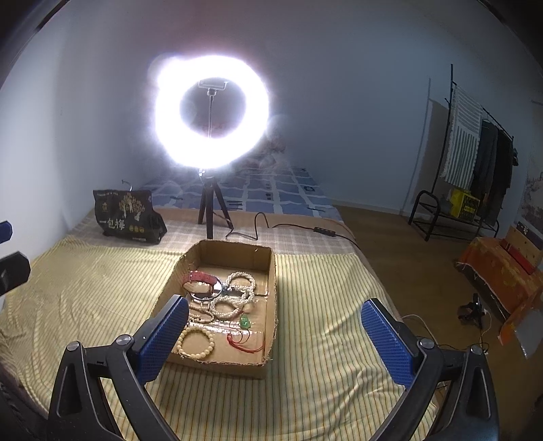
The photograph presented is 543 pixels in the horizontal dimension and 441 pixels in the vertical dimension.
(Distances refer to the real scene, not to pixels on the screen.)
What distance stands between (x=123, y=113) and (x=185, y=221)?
2.146 ft

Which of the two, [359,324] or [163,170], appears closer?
[359,324]

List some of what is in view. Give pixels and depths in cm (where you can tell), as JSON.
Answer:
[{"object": "bed", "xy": [322, 373], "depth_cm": 25.5}, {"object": "cardboard box", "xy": [272, 271]}]

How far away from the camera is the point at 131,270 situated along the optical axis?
0.394 meters

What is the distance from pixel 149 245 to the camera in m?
0.489

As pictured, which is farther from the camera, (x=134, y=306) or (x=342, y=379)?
(x=134, y=306)

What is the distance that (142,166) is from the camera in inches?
37.30

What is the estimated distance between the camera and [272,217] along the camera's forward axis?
715 millimetres

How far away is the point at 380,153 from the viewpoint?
65.80 inches

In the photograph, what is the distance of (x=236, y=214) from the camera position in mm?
701

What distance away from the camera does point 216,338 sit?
290 millimetres

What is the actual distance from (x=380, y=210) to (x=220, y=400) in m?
2.167

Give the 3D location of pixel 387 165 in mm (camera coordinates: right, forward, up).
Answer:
(1111, 1725, 682)

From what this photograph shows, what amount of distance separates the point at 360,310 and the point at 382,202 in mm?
1887

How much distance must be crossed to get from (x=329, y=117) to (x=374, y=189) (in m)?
0.824

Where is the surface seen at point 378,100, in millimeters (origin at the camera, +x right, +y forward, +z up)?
(952, 1411, 1216)

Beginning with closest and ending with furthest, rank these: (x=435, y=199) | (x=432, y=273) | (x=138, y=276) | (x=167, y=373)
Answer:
(x=167, y=373)
(x=138, y=276)
(x=432, y=273)
(x=435, y=199)

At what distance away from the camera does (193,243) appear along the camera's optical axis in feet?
1.730
